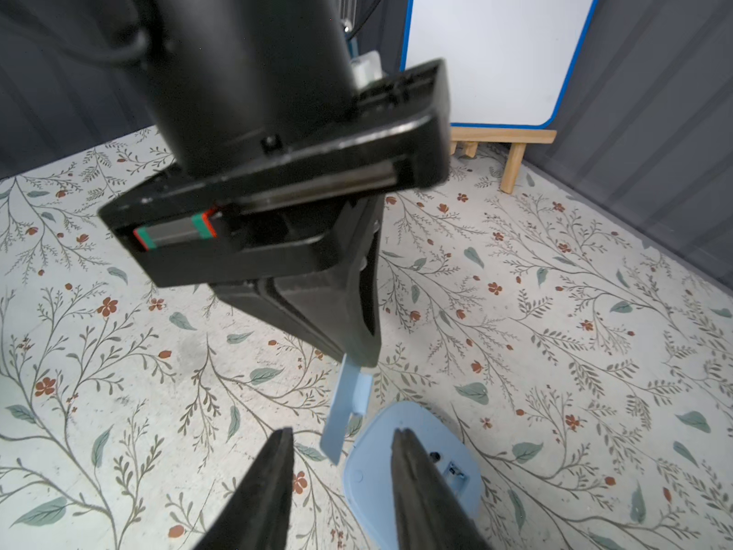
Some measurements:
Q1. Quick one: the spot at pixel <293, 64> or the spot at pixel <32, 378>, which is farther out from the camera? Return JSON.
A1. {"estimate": "spot at pixel <32, 378>"}

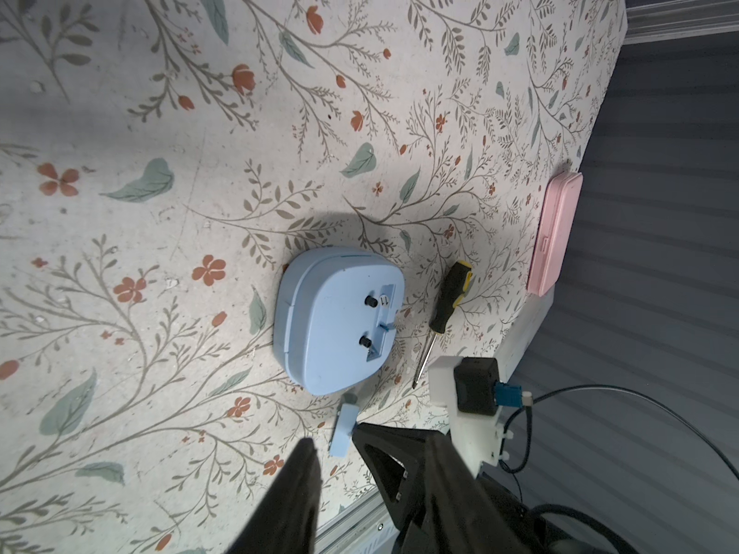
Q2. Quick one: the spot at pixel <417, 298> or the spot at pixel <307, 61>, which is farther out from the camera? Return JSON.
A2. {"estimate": "spot at pixel <417, 298>"}

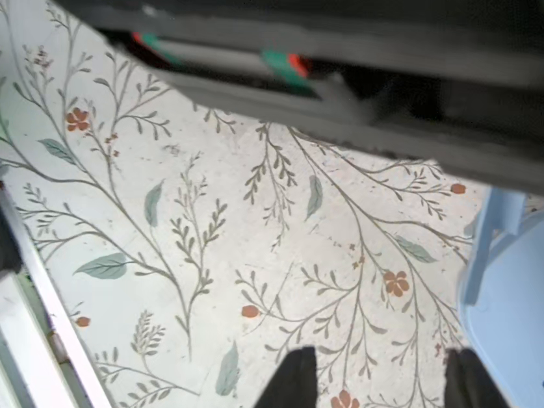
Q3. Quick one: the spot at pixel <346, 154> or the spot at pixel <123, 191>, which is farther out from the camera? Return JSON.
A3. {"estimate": "spot at pixel <123, 191>"}

